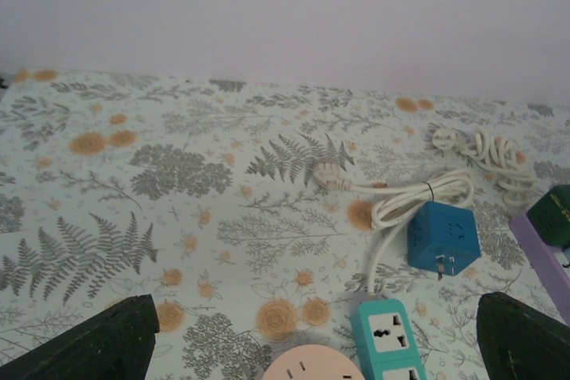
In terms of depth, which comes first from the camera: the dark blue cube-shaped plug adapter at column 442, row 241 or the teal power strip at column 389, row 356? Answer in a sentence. Weighing the dark blue cube-shaped plug adapter at column 442, row 241 against the teal power strip at column 389, row 356 for camera distance, the nearer is the teal power strip.
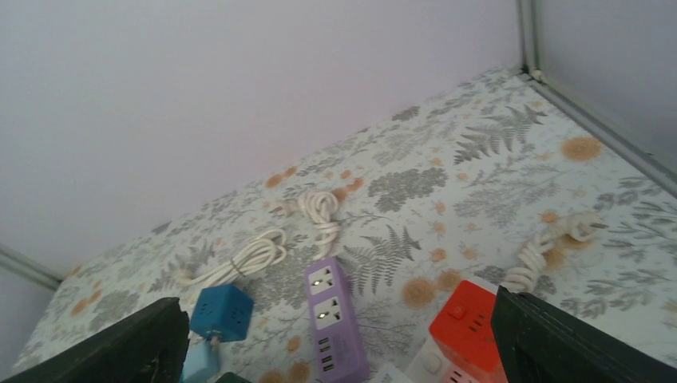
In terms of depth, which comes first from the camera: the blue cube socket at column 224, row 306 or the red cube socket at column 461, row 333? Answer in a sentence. Weighing the blue cube socket at column 224, row 306 against the red cube socket at column 461, row 333 for camera distance, the nearer is the red cube socket.
